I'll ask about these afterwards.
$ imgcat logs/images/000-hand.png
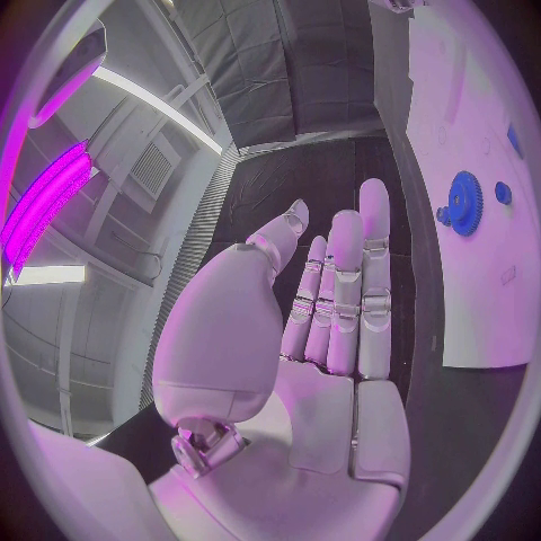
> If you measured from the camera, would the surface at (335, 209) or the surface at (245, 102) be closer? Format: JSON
{"result": "surface at (335, 209)"}
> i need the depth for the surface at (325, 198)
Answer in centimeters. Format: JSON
{"result_cm": 87.1}
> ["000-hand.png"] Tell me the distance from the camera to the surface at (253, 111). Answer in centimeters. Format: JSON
{"result_cm": 100.8}
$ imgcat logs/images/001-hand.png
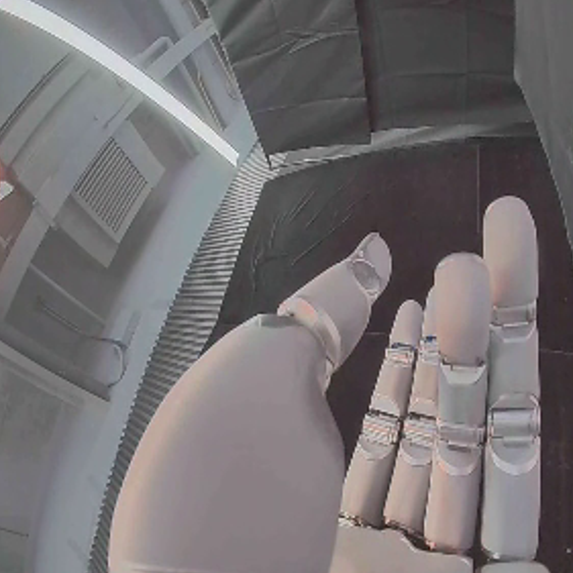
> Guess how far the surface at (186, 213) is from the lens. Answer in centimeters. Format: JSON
{"result_cm": 203.5}
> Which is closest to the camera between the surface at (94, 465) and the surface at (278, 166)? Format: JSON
{"result": "surface at (94, 465)"}
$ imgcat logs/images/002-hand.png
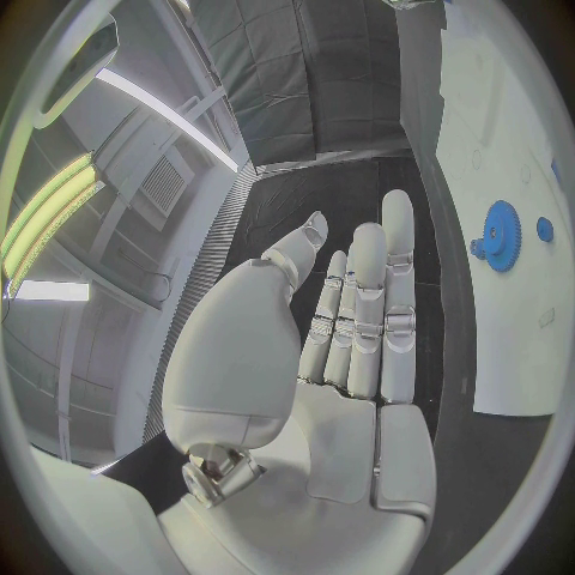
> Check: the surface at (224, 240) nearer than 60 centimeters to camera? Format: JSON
{"result": false}
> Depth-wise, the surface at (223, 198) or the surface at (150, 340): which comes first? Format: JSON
{"result": "surface at (150, 340)"}
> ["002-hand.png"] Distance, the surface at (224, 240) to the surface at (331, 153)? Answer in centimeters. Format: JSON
{"result_cm": 107.8}
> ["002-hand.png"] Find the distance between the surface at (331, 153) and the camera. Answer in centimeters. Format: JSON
{"result_cm": 118.7}
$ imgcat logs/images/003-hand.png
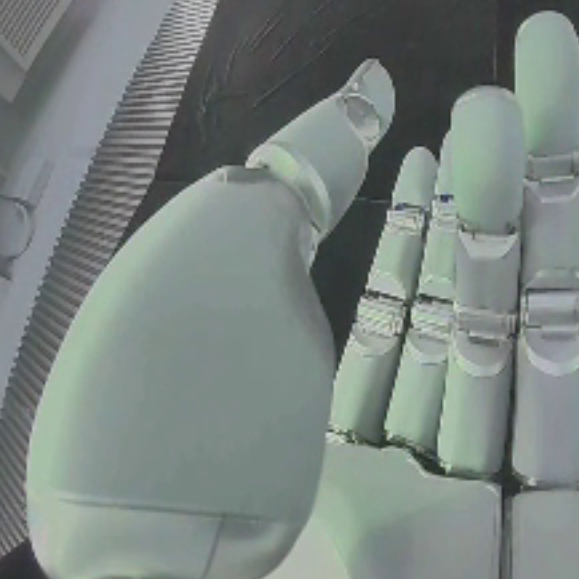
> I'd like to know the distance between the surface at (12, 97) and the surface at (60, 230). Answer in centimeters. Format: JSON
{"result_cm": 82.4}
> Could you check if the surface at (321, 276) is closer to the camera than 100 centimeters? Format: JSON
{"result": true}
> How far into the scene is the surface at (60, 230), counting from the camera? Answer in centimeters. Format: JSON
{"result_cm": 127.5}
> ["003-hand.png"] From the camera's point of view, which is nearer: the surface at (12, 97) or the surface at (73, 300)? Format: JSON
{"result": "surface at (73, 300)"}
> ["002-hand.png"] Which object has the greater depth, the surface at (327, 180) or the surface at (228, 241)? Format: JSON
{"result": "surface at (228, 241)"}
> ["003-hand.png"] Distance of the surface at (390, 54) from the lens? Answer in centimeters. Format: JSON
{"result_cm": 90.2}
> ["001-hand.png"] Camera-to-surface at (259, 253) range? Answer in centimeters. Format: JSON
{"result_cm": 128.1}
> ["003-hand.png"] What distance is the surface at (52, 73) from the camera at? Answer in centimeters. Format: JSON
{"result_cm": 161.3}
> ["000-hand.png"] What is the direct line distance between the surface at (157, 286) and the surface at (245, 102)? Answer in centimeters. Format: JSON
{"result_cm": 157.8}
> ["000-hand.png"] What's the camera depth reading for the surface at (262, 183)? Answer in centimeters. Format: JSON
{"result_cm": 113.7}
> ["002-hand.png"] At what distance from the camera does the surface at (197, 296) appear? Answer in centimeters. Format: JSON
{"result_cm": 114.2}
